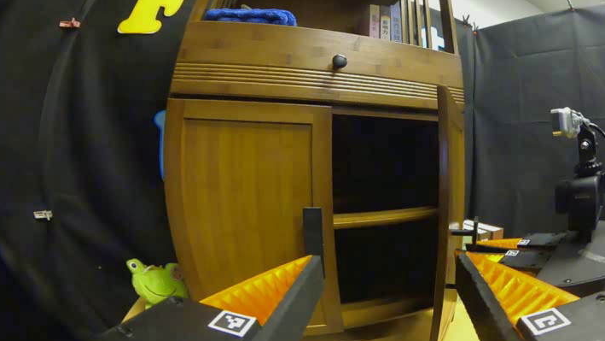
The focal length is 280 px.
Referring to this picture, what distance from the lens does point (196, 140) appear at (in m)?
0.436

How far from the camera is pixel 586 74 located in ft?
2.130

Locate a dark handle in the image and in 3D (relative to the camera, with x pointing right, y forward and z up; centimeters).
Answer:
(312, 230), at (1.3, 44.2, -11.1)

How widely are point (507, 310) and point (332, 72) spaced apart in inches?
18.50

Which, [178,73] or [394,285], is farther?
[394,285]

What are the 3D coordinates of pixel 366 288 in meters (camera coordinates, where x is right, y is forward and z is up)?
(0.157, 0.717, -0.394)

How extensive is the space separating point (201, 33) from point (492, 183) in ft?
4.550

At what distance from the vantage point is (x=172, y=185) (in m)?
0.430

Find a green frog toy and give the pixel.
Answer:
[154, 281]

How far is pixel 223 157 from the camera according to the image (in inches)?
17.56

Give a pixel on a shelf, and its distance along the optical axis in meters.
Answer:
[384, 217], 0.508 meters

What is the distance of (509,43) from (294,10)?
1162 mm

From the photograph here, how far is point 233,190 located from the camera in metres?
0.453

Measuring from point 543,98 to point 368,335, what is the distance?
1339mm

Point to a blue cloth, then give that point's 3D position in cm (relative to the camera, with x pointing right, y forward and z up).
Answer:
(251, 15), at (-12.9, 47.4, 34.3)

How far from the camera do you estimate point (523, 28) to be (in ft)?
2.958

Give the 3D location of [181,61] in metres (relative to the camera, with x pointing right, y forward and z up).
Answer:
(-0.230, 0.420, 0.200)

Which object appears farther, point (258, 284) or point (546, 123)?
point (546, 123)

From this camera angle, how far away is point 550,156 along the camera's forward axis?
0.865m

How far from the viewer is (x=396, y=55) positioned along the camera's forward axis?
18.66 inches

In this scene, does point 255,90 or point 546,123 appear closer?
point 255,90

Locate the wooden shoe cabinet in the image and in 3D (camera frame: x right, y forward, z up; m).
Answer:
(320,76), at (0.026, 0.456, 0.186)
